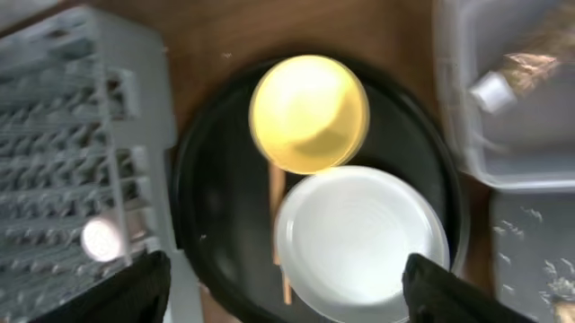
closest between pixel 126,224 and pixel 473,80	pixel 473,80
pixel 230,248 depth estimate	16.1 inches
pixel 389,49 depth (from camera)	12.2 inches
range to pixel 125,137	13.9 inches
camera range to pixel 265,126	12.9 inches
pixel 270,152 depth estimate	12.8 inches
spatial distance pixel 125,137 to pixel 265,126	6.9 inches
